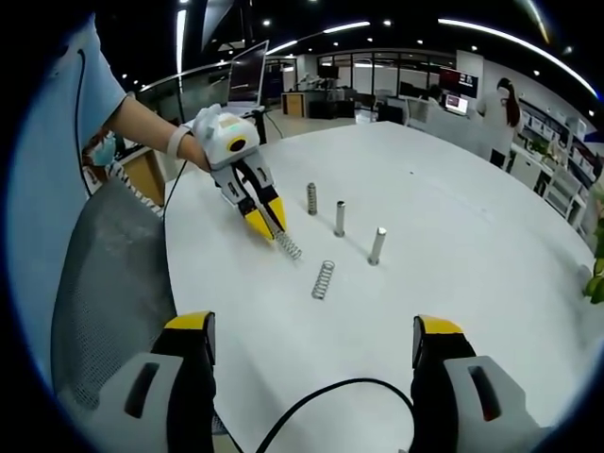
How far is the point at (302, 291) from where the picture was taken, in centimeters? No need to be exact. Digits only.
24
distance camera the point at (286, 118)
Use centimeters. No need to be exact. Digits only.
463
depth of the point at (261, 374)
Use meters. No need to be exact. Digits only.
0.16
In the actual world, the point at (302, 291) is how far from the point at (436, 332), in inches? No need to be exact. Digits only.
7
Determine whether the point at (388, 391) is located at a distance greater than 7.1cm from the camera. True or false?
True.
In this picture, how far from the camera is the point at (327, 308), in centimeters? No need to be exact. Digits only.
22
